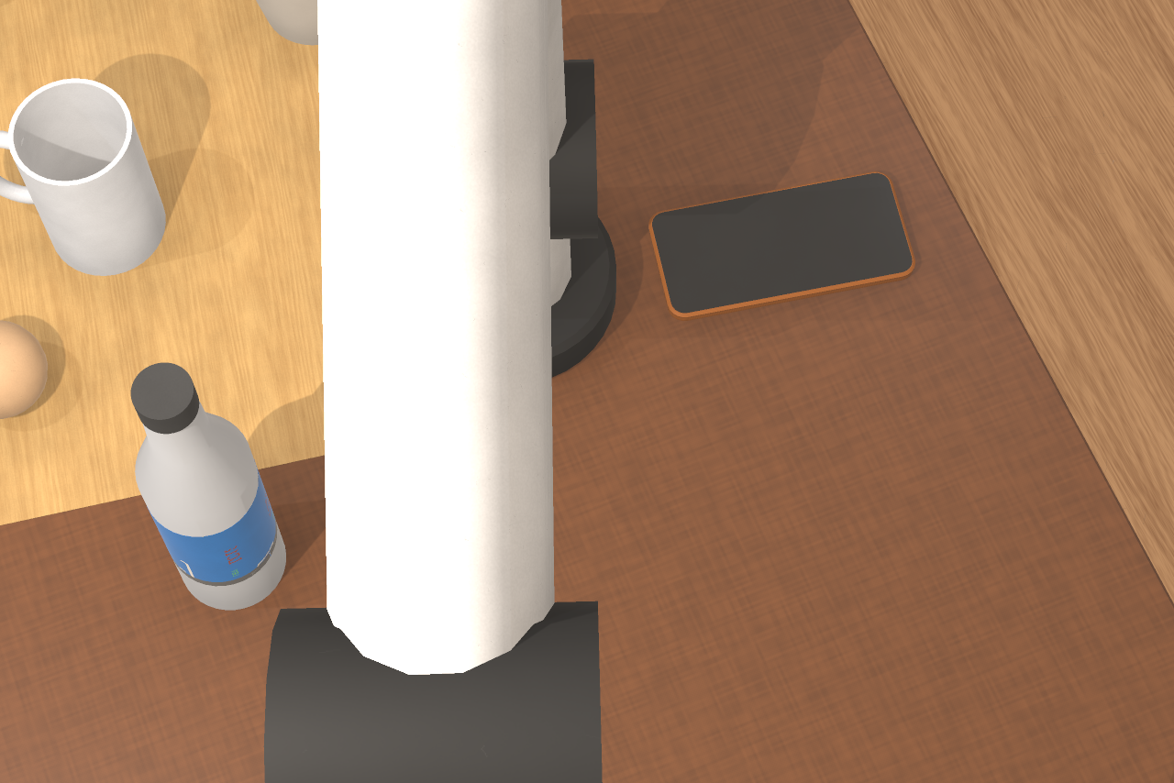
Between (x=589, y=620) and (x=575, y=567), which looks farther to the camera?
(x=575, y=567)

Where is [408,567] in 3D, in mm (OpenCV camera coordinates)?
(-54, 54, 726)

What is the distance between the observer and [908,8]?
8.415ft

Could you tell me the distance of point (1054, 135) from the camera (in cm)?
249.8

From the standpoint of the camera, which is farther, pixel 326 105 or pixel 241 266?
pixel 241 266

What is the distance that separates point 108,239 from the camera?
1.38 metres

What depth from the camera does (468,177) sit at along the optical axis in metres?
0.72

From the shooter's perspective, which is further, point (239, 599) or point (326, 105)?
point (239, 599)

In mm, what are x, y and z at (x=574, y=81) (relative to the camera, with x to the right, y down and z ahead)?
(-6, -160, 1224)

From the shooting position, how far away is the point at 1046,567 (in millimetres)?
1336

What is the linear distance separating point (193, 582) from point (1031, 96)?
1.46 m

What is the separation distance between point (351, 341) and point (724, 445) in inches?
25.82

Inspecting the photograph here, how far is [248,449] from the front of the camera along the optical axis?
3.994 ft

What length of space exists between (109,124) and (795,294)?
412 millimetres

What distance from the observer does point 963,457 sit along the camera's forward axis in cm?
136.4

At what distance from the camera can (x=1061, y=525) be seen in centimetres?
134.6

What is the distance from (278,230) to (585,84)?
285 mm

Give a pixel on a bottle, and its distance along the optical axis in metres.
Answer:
(204, 493), 1.193 metres
